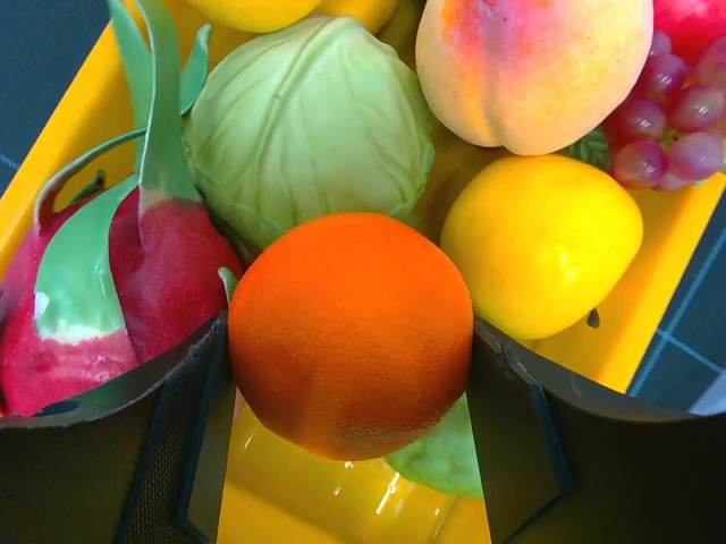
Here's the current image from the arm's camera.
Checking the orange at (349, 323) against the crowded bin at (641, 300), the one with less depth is the orange.
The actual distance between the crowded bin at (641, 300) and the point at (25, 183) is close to 23.6 centimetres.
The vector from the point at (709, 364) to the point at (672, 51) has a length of 16.6 centimetres.
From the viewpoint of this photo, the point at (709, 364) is 24.0 centimetres away.
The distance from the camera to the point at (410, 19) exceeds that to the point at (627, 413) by 13.4 centimetres.
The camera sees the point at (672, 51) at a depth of 17.5 centimetres.
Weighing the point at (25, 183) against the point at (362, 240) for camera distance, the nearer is the point at (362, 240).
